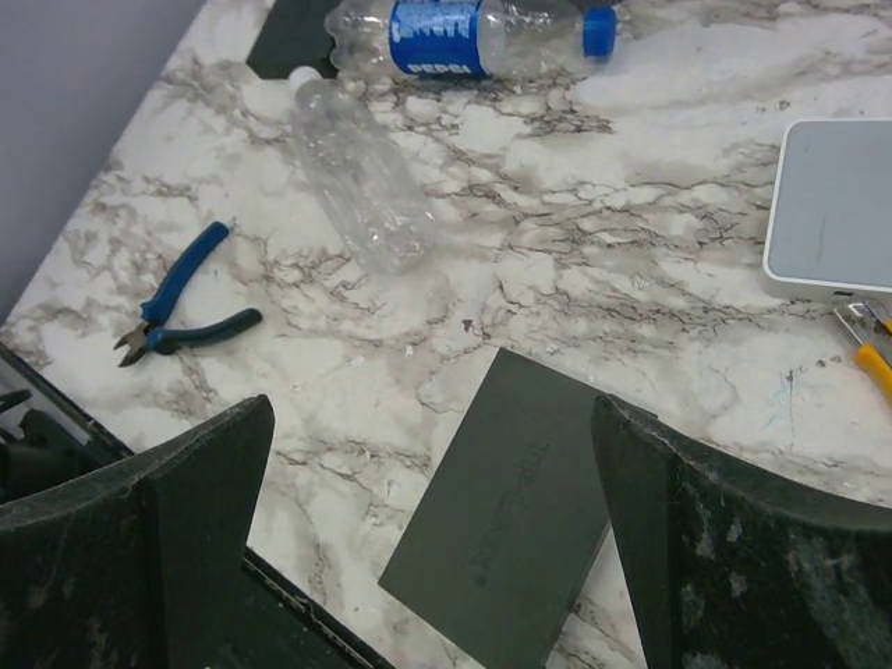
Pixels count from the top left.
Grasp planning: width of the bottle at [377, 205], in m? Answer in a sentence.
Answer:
The bottle at [377, 205] is approximately 0.079 m in width.
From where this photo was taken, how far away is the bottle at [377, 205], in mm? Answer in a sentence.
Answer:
Relative to the camera, the bottle at [377, 205] sits at a depth of 437 mm.
